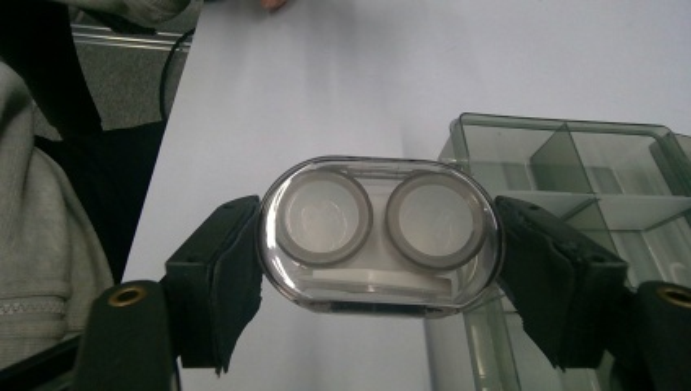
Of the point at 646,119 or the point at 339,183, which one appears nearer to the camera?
the point at 339,183

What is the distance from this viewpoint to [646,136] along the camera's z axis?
8.16 inches

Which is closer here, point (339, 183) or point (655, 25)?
point (339, 183)

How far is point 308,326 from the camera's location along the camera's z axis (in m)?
0.17

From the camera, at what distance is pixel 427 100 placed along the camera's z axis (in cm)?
25.3

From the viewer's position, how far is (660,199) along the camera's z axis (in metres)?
0.18

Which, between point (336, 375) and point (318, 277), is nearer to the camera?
point (318, 277)

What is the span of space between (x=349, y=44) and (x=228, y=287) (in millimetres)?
244

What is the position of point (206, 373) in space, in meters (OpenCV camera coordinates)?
(-0.063, 0.081, 0.160)

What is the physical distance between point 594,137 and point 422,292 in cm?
18.8

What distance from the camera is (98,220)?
0.26m

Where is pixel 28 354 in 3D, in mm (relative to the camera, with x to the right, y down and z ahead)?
(-157, 79, 175)

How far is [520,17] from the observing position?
313 mm

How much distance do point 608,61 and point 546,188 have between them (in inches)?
6.78

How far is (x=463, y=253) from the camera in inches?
3.12

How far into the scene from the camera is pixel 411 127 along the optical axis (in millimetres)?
240
